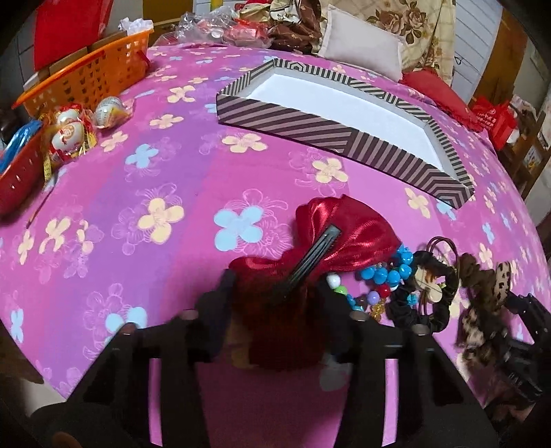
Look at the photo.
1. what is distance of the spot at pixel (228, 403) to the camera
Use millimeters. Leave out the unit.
87
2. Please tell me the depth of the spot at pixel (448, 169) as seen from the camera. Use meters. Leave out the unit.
0.230
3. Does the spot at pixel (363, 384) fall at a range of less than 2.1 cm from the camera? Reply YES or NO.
NO
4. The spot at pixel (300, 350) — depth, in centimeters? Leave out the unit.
10.8
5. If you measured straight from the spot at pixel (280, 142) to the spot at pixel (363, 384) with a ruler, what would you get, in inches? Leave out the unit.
8.5
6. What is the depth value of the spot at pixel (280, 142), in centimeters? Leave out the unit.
21.2
